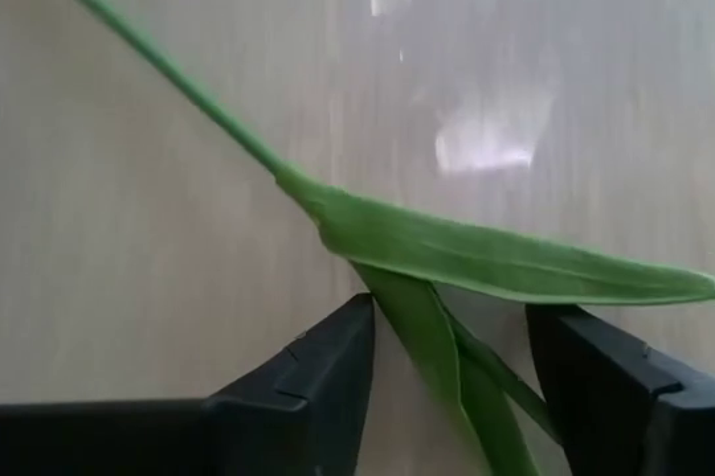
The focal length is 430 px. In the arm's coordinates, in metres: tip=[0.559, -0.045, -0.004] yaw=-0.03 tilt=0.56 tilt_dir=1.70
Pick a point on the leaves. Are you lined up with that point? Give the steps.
Leaves: at (444, 357)
Spot straight below the gripper: (461, 311)
Gap right in the image ≈ -0.004 m
Gap up in the image ≈ -0.011 m
Image right, in the arm's axes = (cos(yaw), sin(yaw)) = (cos(-0.03), sin(-0.03)) = (1.000, -0.030)
Image up, in the arm's axes = (-sin(yaw), cos(yaw)) = (0.030, 1.000)
Move = gap right × image right + gap up × image up = -0.004 × (1.000, -0.030) + (-0.011) × (0.030, 1.000) = (-0.004, -0.011) m
New position = tip + move = (0.559, -0.045) + (-0.004, -0.011) = (0.555, -0.056) m
Distance to move = √((-0.004)² + (-0.011)²) = 0.012 m
Lined up (within 0.02 m)? 0.012 < 0.02, so yes
